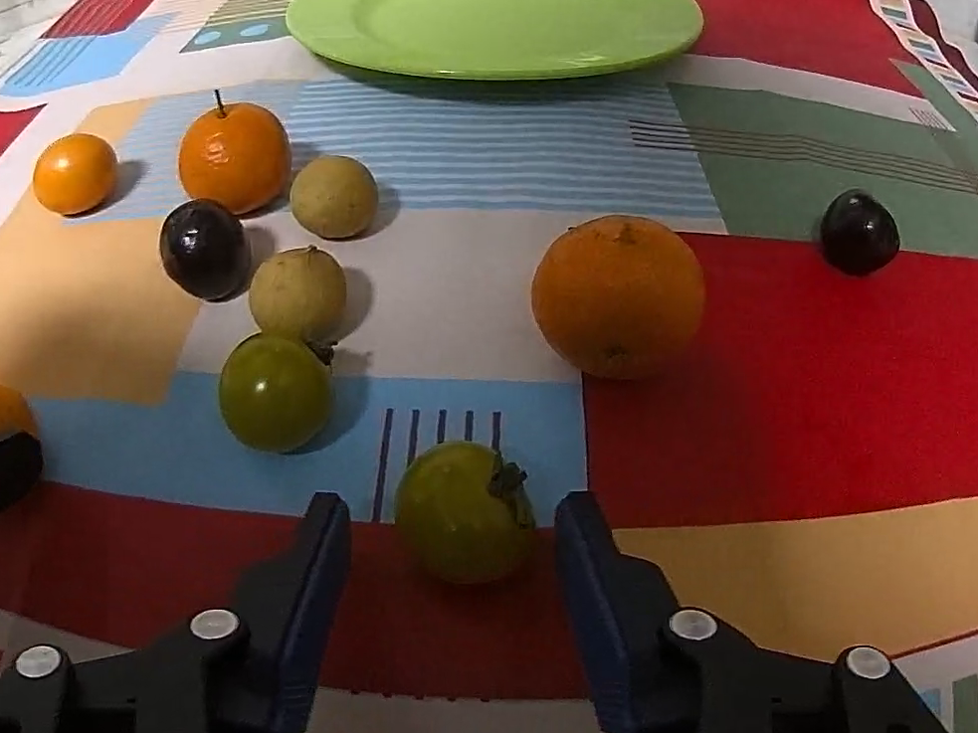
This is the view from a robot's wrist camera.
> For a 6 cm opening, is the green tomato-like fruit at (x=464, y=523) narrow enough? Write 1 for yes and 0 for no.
1
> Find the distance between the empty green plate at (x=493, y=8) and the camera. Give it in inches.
11.8
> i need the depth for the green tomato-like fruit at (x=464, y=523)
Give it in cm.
11.0
